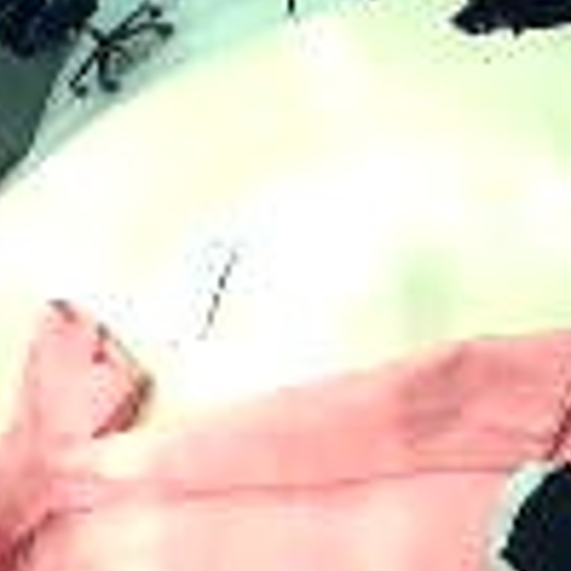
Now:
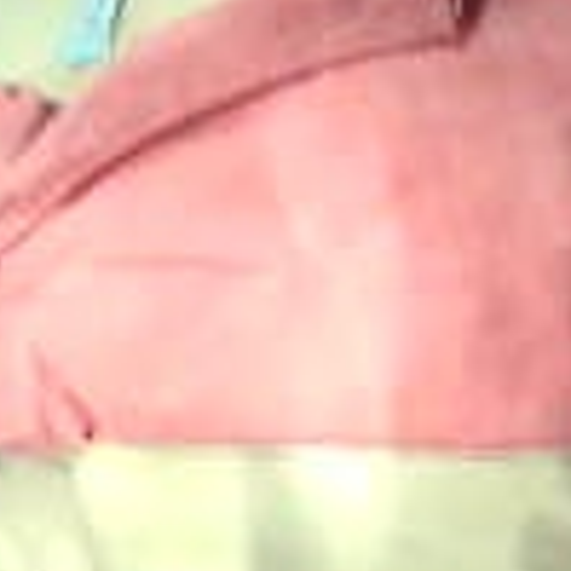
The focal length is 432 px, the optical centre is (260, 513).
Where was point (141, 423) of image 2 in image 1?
out of view
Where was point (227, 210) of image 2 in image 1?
out of view
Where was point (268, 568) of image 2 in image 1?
out of view
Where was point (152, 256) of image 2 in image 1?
out of view
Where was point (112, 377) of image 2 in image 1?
out of view
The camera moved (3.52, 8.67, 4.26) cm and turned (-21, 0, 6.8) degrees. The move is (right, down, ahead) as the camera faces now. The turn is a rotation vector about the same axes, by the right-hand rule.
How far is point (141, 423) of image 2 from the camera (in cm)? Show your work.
Same point in image 1: out of view, so can't triangulate
Depth ~ 23.7 cm
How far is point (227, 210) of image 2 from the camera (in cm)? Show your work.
Same point in image 1: out of view, so can't triangulate
Depth ~ 16.9 cm
